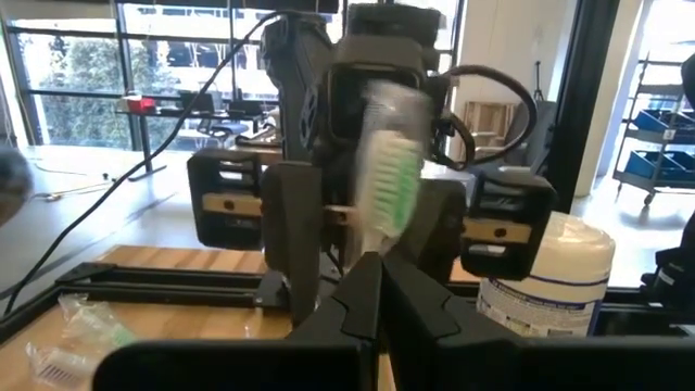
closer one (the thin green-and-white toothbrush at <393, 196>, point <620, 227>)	The thin green-and-white toothbrush at <393, 196>.
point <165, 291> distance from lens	0.544 m.
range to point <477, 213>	0.184 m.
